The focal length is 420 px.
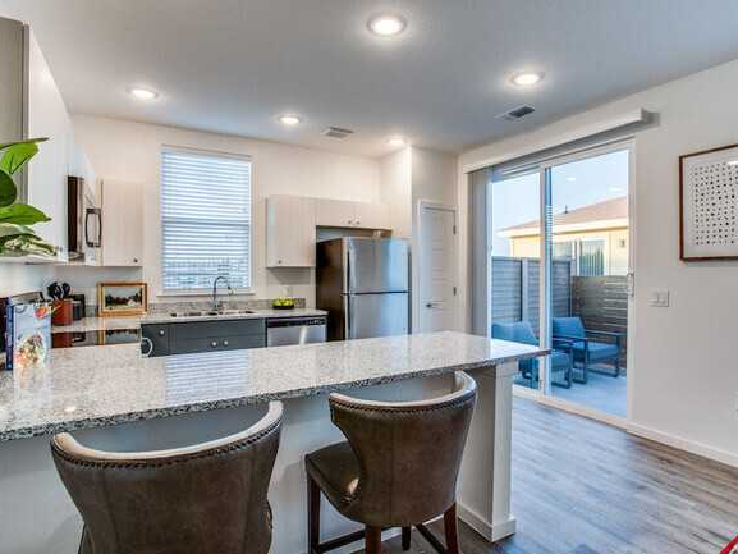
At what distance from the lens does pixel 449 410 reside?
1.24 meters

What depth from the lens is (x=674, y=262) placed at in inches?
118

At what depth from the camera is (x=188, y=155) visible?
13.8 ft

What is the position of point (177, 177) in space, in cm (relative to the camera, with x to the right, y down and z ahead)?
(-186, -97, 418)

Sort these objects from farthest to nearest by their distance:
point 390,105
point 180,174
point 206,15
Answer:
1. point 180,174
2. point 390,105
3. point 206,15

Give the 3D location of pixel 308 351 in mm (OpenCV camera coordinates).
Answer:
(-278, 347, 1979)

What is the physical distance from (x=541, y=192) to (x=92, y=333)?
3937mm

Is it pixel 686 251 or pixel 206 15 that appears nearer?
pixel 206 15

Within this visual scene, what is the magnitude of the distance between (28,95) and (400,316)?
11.1 feet

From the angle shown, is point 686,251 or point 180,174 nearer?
point 686,251

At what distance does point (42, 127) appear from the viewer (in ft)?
5.77

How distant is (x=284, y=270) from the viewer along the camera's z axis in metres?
4.60

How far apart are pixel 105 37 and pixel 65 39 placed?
25cm

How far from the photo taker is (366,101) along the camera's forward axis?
343 centimetres

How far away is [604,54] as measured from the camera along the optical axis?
8.62 feet

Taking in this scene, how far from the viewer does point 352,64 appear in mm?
2840

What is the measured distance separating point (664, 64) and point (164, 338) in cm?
418

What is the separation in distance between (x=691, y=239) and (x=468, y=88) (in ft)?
6.34

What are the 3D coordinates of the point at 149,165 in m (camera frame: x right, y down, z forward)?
(-2.05, -1.04, 4.04)

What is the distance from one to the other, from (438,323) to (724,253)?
2.69 meters

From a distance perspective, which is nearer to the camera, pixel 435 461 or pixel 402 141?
pixel 435 461

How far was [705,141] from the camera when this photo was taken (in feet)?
9.22

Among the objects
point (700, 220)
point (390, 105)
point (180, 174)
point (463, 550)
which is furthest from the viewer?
point (180, 174)
